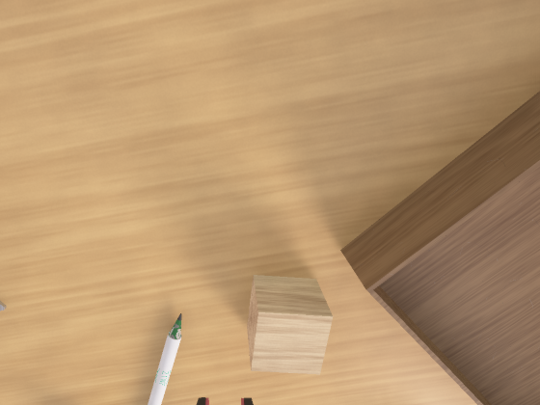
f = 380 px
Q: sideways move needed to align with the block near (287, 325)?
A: 30 mm right
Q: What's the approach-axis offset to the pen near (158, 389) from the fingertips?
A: 76 mm
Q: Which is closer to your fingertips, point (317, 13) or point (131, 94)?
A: Point (131, 94)
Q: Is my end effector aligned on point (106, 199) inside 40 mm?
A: No
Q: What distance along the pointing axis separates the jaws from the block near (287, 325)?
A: 46 mm
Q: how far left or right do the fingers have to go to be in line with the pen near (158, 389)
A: 41 mm left
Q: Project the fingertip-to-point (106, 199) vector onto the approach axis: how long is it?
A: 79 mm
